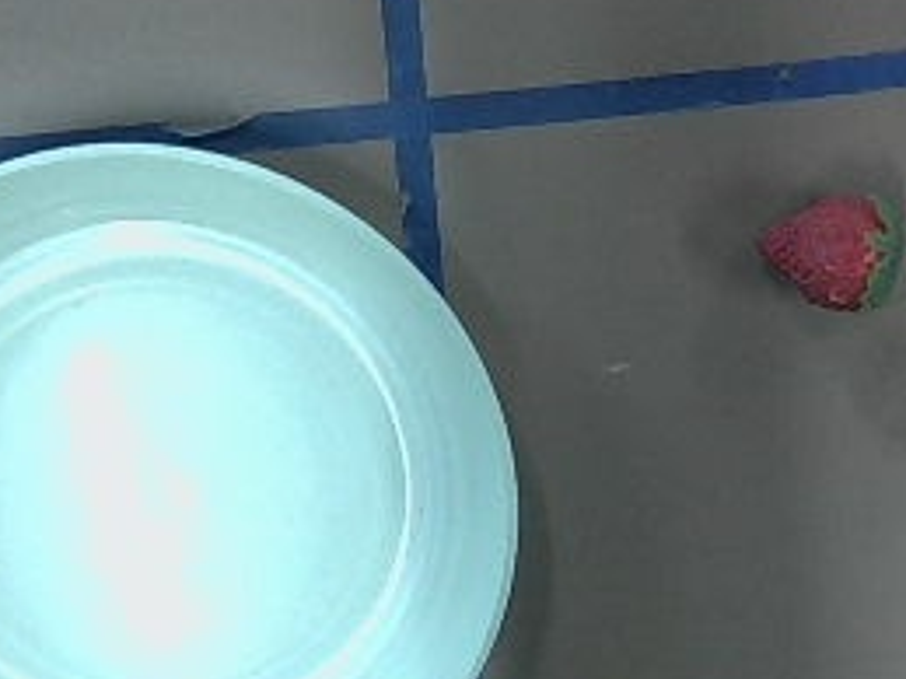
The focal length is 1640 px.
For the strawberry @ x=837, y=246 to be centred across the width of the image, it must move to the left.
Sliding the plate @ x=138, y=467 over to the strawberry @ x=837, y=246 would move it in the image in this vertical direction: up.
Since the plate @ x=138, y=467 won't move, the strawberry @ x=837, y=246 must go to the left in the image to meet it.
